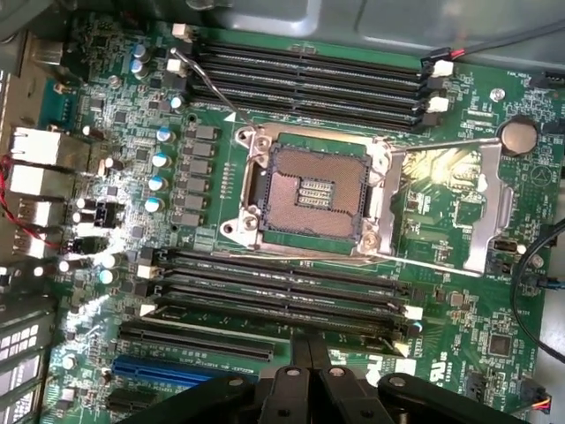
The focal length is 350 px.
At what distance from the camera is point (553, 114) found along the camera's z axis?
20.4 cm

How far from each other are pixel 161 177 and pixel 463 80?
188 mm

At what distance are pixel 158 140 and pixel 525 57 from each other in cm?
21.6

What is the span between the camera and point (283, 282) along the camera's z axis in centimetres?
20.5

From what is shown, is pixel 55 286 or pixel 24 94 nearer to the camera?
pixel 24 94

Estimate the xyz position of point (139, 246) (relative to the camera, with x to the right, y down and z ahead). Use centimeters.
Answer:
(-8.5, 1.8, 20.7)

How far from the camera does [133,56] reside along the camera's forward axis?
210mm

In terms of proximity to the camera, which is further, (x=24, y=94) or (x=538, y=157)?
(x=538, y=157)

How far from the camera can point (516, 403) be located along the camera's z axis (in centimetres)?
20.0

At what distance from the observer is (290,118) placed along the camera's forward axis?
0.681 feet

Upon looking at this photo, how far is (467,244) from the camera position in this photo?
20.3cm

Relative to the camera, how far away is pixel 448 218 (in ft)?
0.670

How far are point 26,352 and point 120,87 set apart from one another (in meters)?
0.160

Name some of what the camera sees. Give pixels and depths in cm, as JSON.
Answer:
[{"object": "white end latches", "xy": [412, 312], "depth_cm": 18.6}, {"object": "processor socket", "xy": [309, 193], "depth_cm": 20.5}]

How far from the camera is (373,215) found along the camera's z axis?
0.655ft

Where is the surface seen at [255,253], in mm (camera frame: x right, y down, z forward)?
(-15, 22, 205)

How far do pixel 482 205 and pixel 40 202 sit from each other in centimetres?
25.2
